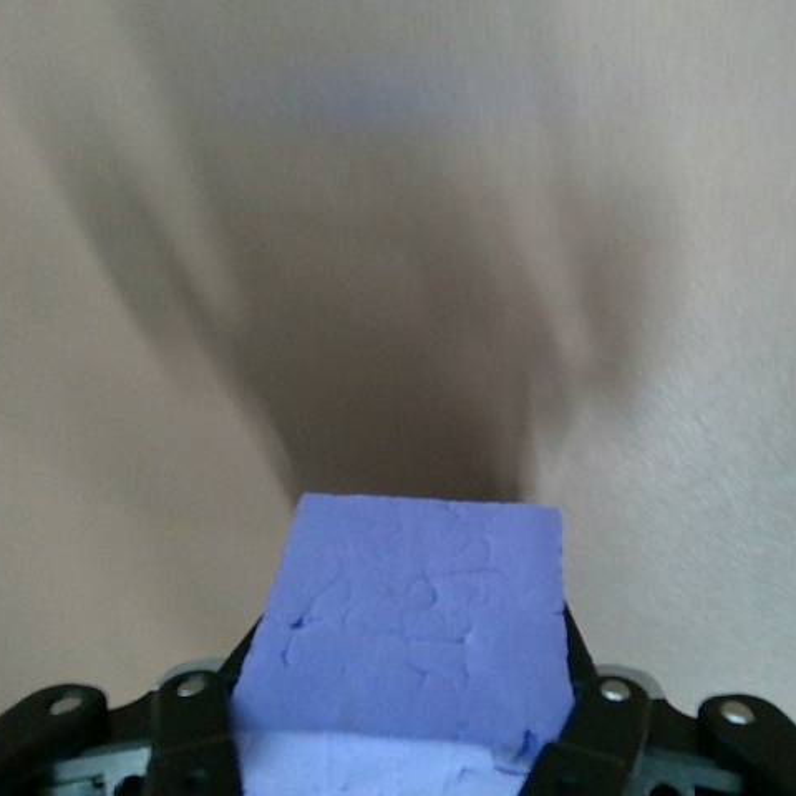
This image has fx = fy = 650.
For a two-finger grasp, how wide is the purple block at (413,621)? 0.057 meters
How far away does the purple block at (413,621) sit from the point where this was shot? 0.123 meters
